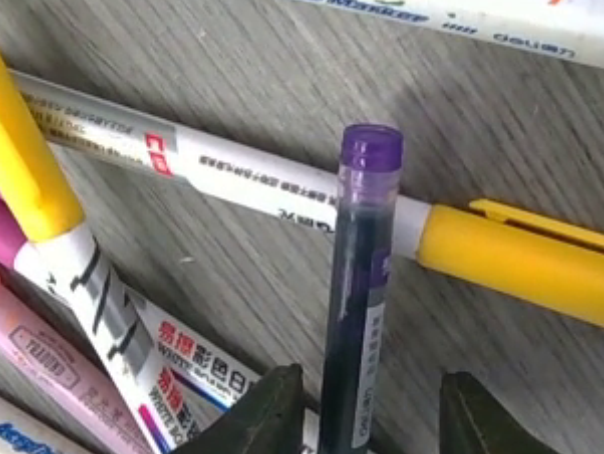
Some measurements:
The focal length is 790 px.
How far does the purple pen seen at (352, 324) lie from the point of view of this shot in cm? 13.1 centimeters
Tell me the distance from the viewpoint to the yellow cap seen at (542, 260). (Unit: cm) 12.6 centimeters
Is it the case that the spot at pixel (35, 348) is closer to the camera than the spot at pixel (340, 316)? no
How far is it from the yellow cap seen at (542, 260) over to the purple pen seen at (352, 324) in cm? 3.3 centimeters
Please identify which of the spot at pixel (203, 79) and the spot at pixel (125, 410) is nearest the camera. the spot at pixel (203, 79)
